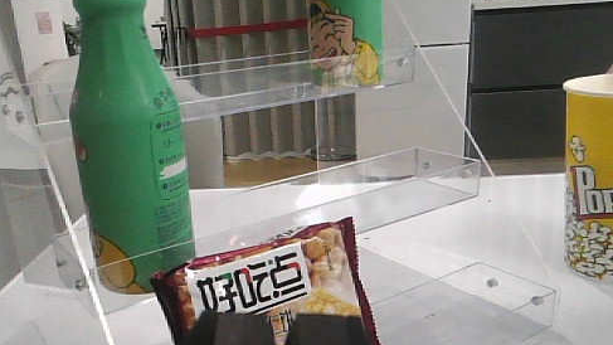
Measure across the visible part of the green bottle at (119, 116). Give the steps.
Actual size ~ 6.4 cm
Opposite edges: (71, 124), (179, 107)
Size in pixels = sqrt((179 - 71)**2 + (124 - 107)**2) = 109 px
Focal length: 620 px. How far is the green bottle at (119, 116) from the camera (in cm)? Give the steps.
Depth = focal length * actual size / size in pixels = 620 * 6.4 / 109 = 36.4 cm
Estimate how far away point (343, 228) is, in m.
0.414
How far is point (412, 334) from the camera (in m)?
0.516
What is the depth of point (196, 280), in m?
0.354
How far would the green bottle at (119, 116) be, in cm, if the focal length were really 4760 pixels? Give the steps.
Depth = focal length * actual size / size in pixels = 4760 * 6.4 / 109 = 279.5 cm
